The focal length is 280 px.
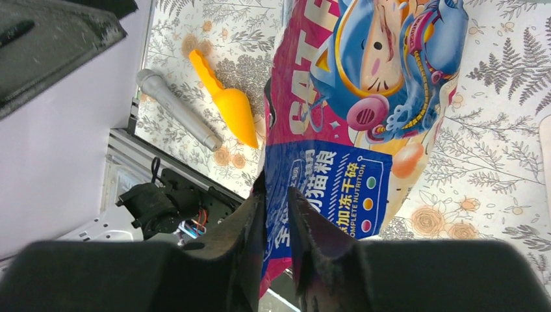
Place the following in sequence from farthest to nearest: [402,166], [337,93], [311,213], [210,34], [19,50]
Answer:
[210,34] > [402,166] > [337,93] > [19,50] > [311,213]

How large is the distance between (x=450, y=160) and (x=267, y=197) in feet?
1.026

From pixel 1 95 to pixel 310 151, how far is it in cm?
17.1

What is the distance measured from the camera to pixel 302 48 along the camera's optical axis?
161mm

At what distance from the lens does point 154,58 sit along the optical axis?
1.949 ft

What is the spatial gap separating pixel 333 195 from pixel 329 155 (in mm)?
38

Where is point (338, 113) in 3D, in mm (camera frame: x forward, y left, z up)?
(207, -45, 34)

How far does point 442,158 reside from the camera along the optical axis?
14.19 inches

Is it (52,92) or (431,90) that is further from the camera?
(52,92)

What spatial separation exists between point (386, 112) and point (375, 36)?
0.062m

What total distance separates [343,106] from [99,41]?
6.03 inches

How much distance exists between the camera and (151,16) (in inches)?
23.04

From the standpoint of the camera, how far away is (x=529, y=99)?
313mm

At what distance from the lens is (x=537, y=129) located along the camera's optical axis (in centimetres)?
31.3

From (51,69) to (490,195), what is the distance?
1.420 ft

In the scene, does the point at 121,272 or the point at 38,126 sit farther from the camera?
the point at 38,126

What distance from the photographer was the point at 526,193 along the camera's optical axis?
32.4 cm

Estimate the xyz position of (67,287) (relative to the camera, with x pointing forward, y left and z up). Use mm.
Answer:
(31, 23, -14)

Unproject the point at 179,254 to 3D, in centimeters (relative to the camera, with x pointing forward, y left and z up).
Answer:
(3.7, 1.3, -1.3)

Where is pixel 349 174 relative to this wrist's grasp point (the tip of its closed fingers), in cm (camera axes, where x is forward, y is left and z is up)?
(9.1, -6.2, 0.5)

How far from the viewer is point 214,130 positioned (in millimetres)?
536

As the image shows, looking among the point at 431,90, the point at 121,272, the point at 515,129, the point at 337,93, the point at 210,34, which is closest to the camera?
the point at 121,272

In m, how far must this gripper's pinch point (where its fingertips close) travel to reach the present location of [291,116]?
0.045

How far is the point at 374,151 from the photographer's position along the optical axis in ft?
0.804

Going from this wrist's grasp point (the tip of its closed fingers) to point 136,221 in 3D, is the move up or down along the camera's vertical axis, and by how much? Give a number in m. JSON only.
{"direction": "down", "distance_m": 0.079}

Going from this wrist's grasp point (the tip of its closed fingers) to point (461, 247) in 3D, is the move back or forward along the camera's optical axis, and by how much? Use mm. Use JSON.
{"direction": "back", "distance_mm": 116}

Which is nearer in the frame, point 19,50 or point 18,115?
point 19,50
